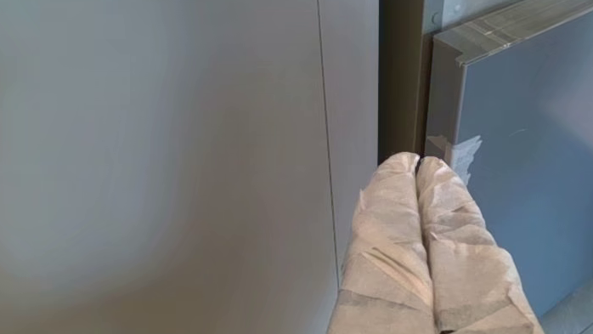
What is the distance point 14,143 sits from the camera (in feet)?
1.389

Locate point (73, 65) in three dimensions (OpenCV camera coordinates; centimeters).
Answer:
(-15.3, -7.0, 41.3)

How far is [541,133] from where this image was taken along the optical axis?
2.176 ft

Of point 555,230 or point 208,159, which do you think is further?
point 555,230

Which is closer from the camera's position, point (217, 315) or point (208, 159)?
point (208, 159)

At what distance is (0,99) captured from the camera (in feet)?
1.317

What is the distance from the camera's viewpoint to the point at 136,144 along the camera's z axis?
0.475 metres

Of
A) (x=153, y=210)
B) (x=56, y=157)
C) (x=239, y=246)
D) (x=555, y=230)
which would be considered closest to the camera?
(x=56, y=157)

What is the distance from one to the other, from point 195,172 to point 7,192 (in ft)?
0.484

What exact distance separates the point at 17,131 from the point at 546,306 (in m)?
1.029

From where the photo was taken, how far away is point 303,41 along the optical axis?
0.506 meters

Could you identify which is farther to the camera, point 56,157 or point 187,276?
point 187,276

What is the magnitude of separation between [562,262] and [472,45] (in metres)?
0.643

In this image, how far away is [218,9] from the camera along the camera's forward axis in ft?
1.464

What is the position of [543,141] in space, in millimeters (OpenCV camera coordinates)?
(307, -33, 678)

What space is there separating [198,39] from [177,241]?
0.676 feet

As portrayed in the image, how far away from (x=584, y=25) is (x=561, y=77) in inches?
2.41

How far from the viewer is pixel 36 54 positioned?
0.397 metres

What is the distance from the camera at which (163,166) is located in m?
0.502

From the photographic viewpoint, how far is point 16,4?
0.375 metres

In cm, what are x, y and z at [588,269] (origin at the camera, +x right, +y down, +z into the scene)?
(61.8, 21.7, 112.5)

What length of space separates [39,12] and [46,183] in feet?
0.440

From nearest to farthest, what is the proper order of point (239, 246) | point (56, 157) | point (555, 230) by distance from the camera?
point (56, 157) → point (239, 246) → point (555, 230)
